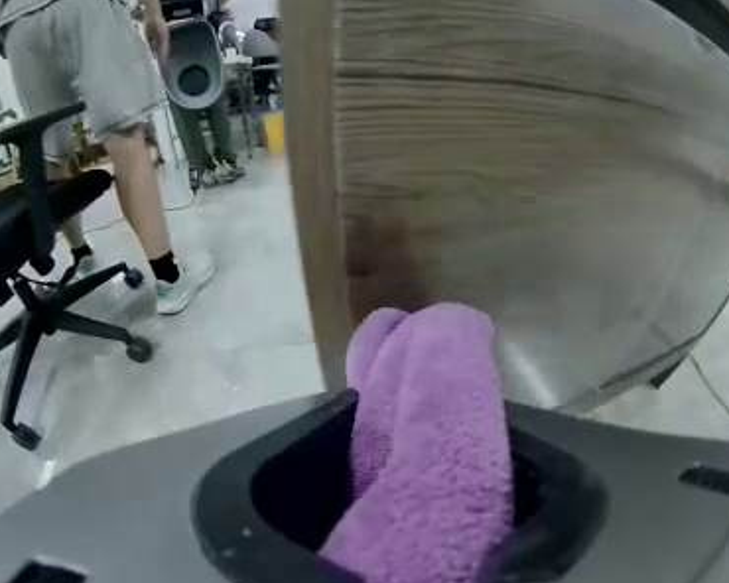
the depth at the spot at pixel (298, 178)?
Answer: 11.0 centimeters
Tell me the distance from the viewpoint to the spot at pixel (211, 318).
Answer: 90.5 centimeters
what's the real distance the spot at pixel (534, 97) to the spot at pixel (477, 162)
Answer: 3.9 centimeters
How far is the spot at pixel (265, 166) from where the picture was taken?
Answer: 197.7 centimeters
Estimate the camera's range to the spot at pixel (353, 190).
Answer: 11.6 centimeters
Compute the depth of the spot at pixel (574, 109) in camera coordinates.
Answer: 10.5 centimeters
